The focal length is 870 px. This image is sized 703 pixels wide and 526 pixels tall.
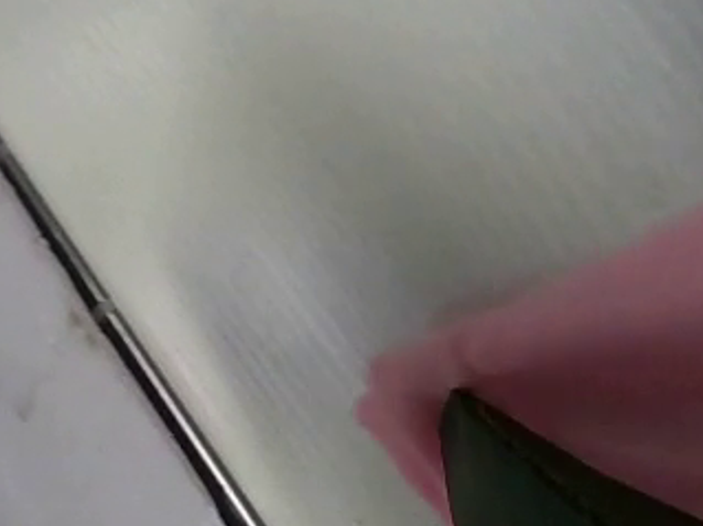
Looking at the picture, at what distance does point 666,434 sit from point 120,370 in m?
0.15

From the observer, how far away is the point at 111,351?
0.761ft

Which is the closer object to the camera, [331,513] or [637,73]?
[637,73]

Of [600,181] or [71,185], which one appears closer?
[600,181]

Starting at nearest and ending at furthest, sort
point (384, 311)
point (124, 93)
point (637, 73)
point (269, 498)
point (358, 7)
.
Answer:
point (637, 73), point (358, 7), point (384, 311), point (124, 93), point (269, 498)

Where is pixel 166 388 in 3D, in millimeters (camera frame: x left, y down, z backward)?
(50, 34, -226)

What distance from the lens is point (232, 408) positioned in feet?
0.69

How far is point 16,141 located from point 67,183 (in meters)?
0.02

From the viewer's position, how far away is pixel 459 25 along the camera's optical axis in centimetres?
13.1

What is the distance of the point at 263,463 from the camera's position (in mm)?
211

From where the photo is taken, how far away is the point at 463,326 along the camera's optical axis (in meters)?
0.15

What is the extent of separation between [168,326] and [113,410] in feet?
0.16

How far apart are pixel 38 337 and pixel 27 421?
5.3cm

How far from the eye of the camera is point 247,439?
21.1 cm

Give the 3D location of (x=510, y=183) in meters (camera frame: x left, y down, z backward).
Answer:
(-0.024, -0.012, -0.137)

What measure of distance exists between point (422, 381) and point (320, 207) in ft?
0.12

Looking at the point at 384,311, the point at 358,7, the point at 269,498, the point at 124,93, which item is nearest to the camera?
the point at 358,7

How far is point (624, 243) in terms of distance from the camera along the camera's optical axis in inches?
5.07

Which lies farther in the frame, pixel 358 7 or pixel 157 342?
pixel 157 342

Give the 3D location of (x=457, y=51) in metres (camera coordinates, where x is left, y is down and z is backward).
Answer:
(-0.015, -0.031, -0.133)

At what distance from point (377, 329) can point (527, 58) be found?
6.1 cm

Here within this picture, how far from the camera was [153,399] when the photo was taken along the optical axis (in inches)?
9.07

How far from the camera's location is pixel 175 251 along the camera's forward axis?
0.655ft
